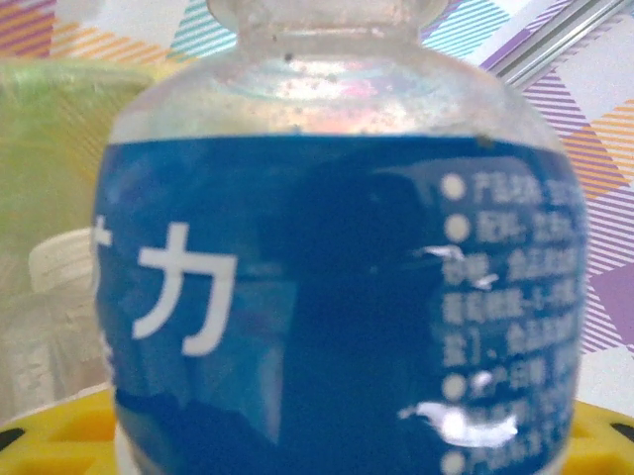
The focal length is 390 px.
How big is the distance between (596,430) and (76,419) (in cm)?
8.5

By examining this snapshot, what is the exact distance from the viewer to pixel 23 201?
168mm

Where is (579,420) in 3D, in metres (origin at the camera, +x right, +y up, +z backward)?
(0.045, -0.030, -0.065)

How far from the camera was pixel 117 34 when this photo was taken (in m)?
0.32

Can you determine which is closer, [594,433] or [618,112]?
[594,433]

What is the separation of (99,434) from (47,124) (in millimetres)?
132

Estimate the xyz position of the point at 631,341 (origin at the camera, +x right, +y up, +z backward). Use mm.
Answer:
(386, -124, -464)

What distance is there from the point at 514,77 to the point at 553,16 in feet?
0.26

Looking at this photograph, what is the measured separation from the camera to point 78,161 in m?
0.18

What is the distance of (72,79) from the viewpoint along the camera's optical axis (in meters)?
0.14

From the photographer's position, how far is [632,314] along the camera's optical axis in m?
0.46

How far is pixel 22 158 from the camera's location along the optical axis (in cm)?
15.4

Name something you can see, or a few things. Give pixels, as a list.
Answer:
- blue label (337, 298)

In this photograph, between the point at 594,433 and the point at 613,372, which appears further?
the point at 613,372

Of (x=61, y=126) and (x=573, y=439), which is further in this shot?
(x=61, y=126)

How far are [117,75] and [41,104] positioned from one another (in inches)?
1.20

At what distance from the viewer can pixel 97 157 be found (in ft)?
0.61

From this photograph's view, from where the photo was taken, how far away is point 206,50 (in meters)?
0.36
